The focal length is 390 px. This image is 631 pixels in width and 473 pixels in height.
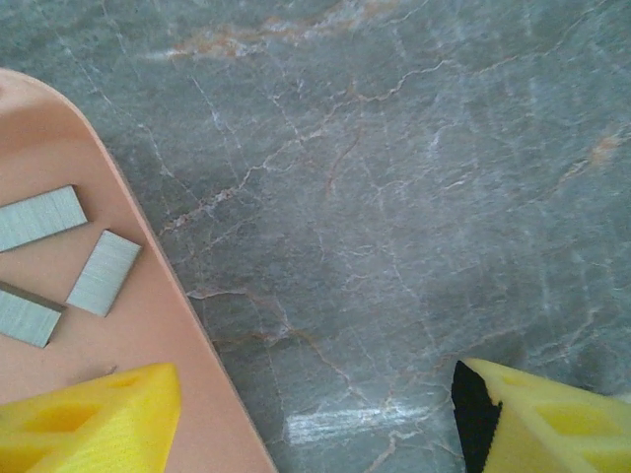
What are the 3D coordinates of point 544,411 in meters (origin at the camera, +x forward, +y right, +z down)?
(0.068, 0.042, 0.031)

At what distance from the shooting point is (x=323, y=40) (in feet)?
0.44

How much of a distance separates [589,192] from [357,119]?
11.1cm

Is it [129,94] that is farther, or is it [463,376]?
[129,94]

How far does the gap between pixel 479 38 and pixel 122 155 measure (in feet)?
0.45

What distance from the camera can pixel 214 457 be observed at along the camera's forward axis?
0.14 metres

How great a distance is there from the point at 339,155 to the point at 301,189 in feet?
0.06

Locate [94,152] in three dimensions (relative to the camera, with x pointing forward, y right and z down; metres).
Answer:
(0.121, -0.068, -0.027)

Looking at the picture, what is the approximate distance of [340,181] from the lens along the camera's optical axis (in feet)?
0.47

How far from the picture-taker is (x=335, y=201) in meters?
0.14

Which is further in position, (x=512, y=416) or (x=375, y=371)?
(x=375, y=371)

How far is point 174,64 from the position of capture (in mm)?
125

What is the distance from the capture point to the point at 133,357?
0.13m

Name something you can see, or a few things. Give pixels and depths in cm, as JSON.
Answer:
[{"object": "tray", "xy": [59, 128], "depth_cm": 11.7}]

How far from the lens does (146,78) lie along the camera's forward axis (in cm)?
12.4

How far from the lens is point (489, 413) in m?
0.07

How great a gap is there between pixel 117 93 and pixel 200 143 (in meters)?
0.03

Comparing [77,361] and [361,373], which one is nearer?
[77,361]
